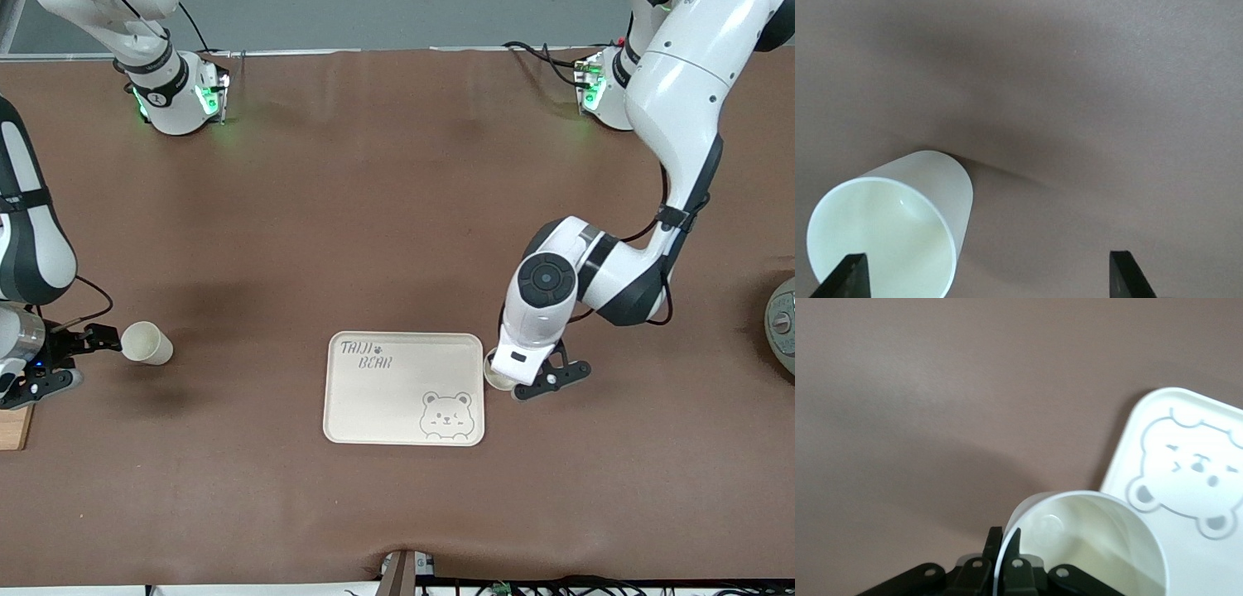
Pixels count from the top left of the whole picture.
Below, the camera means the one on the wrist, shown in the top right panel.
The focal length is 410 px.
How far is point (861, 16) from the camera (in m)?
0.254
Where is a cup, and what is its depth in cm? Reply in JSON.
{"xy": [893, 245], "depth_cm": 24.3}
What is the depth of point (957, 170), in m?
0.252
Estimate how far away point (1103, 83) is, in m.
0.243
